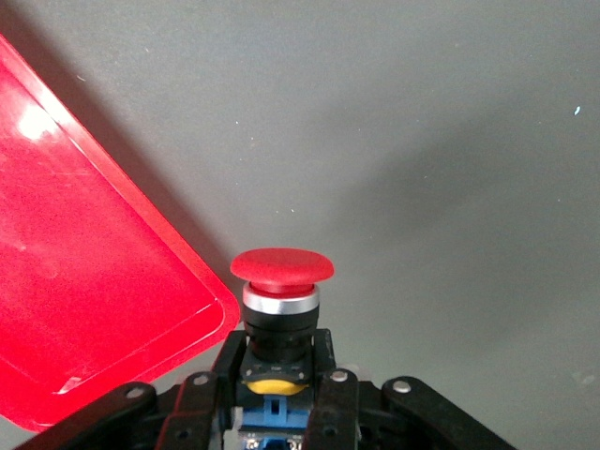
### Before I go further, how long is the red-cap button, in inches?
1.5 in

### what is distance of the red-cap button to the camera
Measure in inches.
4.9 in

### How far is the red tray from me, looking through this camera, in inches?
10.4 in

